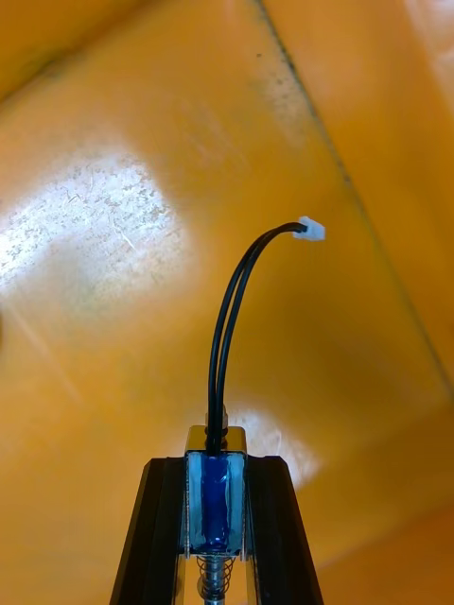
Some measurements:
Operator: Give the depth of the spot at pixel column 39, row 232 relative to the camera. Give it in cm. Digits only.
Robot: 15.5
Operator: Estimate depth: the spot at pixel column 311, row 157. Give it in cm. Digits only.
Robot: 15.2
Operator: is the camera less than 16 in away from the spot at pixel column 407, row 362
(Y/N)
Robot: Y
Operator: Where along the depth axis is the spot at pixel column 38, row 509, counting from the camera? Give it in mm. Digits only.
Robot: 185
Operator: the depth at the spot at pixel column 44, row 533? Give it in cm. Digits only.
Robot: 18.8
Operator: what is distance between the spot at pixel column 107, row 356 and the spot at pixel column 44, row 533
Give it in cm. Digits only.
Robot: 10.4
